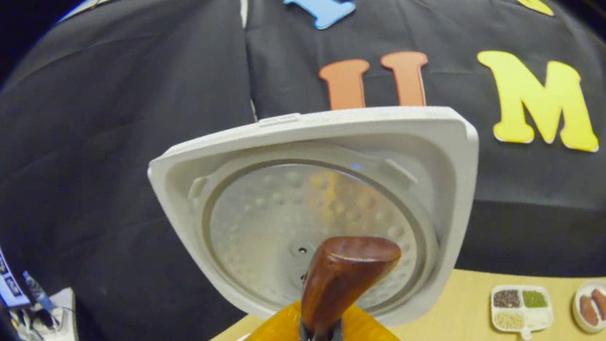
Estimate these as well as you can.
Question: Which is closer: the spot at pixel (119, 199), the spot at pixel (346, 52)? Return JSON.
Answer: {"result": "spot at pixel (346, 52)"}

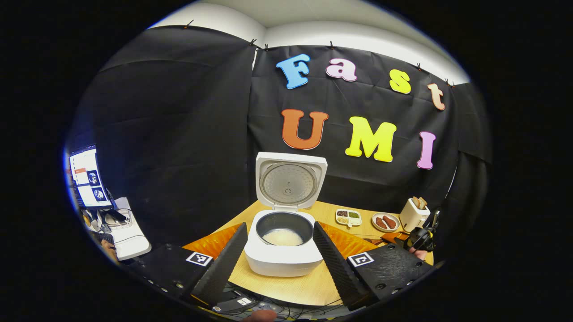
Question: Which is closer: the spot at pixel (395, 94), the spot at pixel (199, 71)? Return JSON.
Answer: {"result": "spot at pixel (199, 71)"}

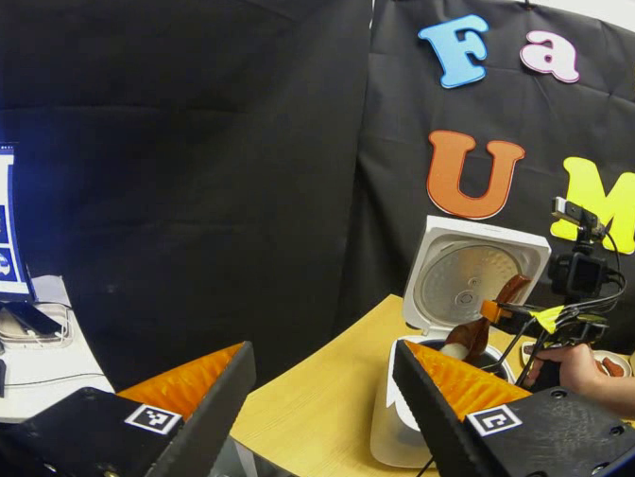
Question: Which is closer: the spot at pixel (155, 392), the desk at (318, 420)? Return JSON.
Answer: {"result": "spot at pixel (155, 392)"}

